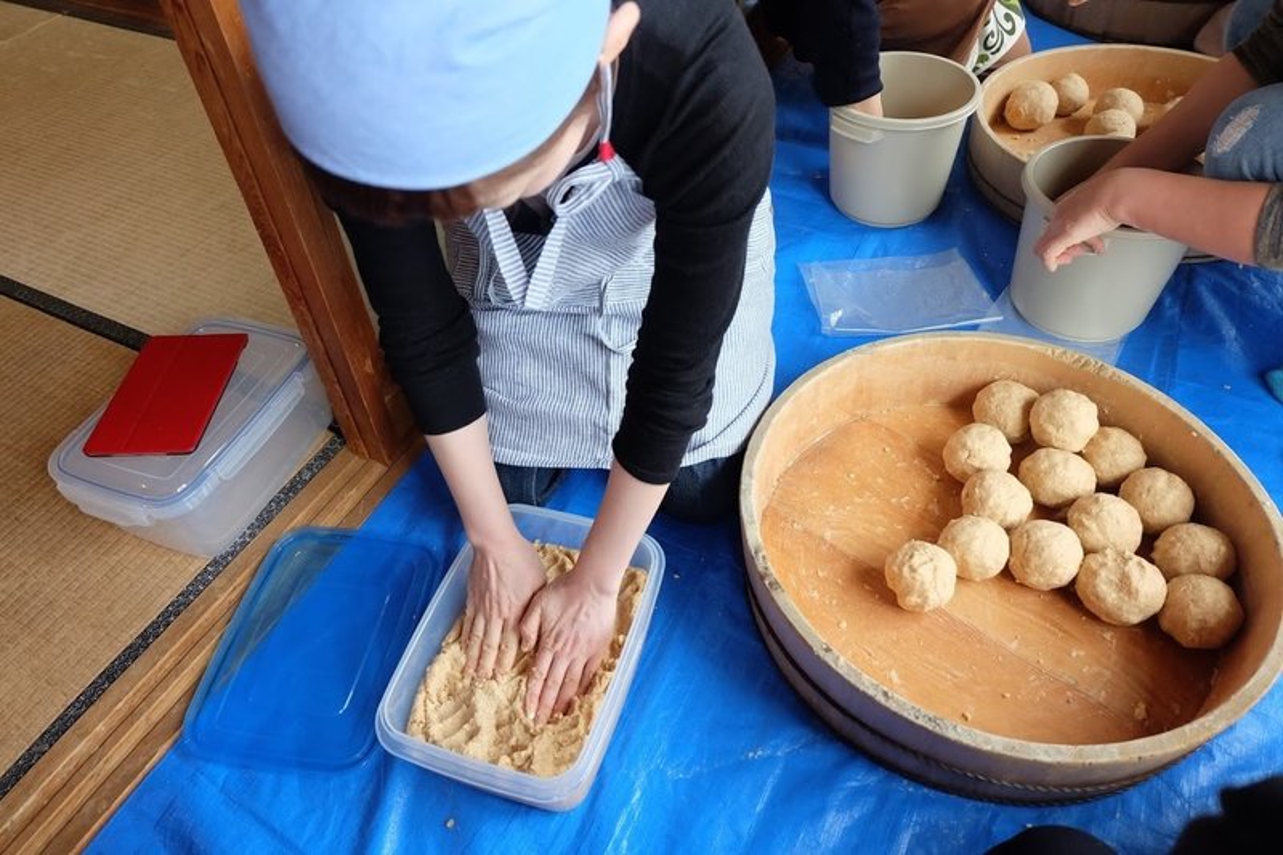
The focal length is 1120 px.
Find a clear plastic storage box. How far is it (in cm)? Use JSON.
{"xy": [443, 624], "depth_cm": 132.1}
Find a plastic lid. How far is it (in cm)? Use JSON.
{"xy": [311, 650], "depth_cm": 135.3}
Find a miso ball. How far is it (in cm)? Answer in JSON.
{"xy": [1200, 611], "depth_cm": 120.9}
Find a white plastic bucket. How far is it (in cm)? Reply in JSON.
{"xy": [1088, 276], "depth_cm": 149.7}
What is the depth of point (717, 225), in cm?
103.4
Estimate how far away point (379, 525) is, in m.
1.481
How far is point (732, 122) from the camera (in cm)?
99.2
